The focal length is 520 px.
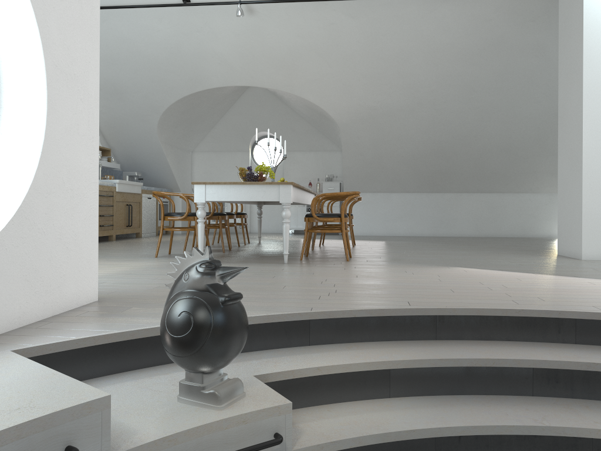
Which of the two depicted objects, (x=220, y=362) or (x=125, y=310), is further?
(x=125, y=310)

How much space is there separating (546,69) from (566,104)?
2.39 meters

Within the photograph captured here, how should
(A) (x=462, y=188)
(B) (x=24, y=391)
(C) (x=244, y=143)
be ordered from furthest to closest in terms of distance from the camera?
(C) (x=244, y=143) → (A) (x=462, y=188) → (B) (x=24, y=391)

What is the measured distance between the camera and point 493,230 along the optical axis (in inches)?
423

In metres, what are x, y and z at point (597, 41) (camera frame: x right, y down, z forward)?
(3.26, -1.85, 5.70)

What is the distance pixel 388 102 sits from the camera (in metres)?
8.98

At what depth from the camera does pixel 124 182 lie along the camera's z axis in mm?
8878

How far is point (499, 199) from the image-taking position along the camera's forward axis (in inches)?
422

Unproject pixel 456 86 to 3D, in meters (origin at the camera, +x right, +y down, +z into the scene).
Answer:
(2.59, -2.05, 8.60)

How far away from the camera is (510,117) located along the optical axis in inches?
357

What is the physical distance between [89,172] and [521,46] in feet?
23.4

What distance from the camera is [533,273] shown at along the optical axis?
4.43 m

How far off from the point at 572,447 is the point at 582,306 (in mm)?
991

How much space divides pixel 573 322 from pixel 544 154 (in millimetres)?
7827

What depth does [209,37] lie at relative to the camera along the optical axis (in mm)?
8165

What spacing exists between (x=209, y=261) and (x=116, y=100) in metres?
8.34

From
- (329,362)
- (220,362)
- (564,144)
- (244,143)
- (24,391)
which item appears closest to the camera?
(24,391)

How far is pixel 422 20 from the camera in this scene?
768 cm

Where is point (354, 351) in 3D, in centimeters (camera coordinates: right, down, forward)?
(27, 70, 257)

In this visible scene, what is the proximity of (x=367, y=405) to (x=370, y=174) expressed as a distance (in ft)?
27.7

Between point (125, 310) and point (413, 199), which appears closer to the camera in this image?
point (125, 310)

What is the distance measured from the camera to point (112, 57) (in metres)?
8.61

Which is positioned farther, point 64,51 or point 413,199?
point 413,199
